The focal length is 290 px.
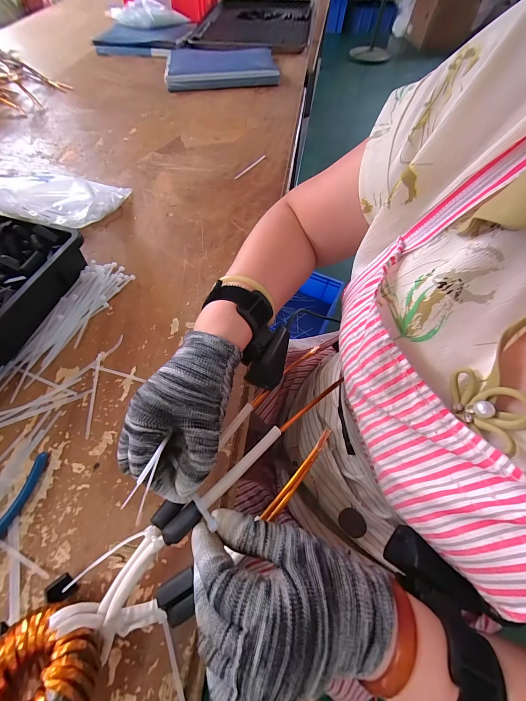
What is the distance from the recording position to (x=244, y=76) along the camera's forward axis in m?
0.714

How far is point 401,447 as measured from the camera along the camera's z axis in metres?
0.210

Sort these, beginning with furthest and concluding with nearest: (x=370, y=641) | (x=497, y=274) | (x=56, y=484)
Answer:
1. (x=56, y=484)
2. (x=370, y=641)
3. (x=497, y=274)

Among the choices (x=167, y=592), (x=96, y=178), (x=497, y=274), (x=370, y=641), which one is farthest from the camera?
(x=96, y=178)

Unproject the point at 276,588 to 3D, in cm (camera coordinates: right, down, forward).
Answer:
(0.6, 13.7, 18.3)

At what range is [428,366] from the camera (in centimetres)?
21.1

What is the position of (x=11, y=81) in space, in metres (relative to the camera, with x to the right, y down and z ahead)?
(-0.633, -0.679, 0.616)

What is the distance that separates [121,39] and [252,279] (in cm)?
121.1

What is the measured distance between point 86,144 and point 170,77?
13.40 inches

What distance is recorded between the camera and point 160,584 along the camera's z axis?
10.36 inches

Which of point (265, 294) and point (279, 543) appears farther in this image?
point (265, 294)

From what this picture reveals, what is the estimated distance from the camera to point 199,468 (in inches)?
7.96

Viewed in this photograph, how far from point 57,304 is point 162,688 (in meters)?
0.405

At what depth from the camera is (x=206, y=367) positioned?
0.712 feet

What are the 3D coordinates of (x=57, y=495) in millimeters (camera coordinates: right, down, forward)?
(-207, 142, 288)

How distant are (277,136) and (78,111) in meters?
0.509

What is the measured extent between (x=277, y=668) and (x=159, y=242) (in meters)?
0.486

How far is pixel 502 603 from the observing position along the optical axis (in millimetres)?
179

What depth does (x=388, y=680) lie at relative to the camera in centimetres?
19.8

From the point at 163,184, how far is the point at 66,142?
293 millimetres

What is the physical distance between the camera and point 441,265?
0.639 feet

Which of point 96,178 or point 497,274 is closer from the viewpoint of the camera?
point 497,274
